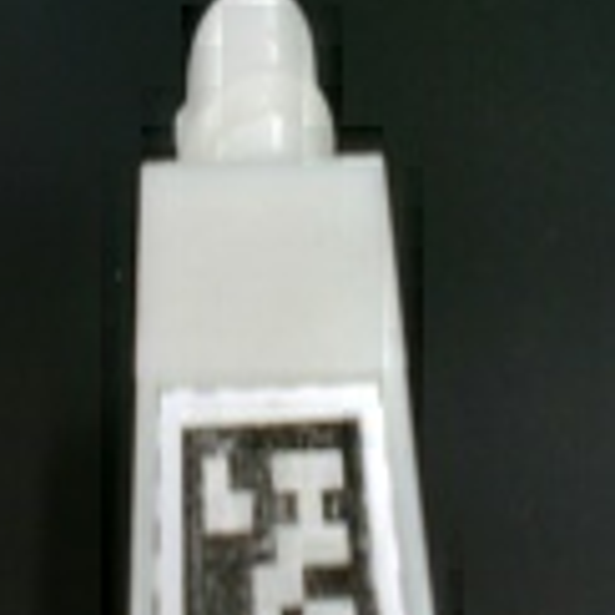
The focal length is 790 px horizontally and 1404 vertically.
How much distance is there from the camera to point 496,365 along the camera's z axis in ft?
0.418

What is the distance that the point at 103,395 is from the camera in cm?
12.0

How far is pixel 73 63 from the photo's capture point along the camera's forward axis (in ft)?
0.474

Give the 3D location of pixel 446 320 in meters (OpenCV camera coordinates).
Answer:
(0.022, 0.001, 0.130)

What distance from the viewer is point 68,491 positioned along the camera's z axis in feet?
0.373

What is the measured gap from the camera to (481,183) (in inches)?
5.53

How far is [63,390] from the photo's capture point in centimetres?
12.0

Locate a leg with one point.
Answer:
(289,410)

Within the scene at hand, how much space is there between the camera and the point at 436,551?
0.378 ft

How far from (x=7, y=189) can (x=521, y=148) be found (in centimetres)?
8.9

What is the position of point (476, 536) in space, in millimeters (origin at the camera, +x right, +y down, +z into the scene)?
(24, 19, 117)

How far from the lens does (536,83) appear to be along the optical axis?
150mm

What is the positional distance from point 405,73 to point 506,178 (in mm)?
21

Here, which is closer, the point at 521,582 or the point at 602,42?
the point at 521,582

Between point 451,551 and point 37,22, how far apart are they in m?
0.093

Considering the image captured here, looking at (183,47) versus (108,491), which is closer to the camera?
(108,491)
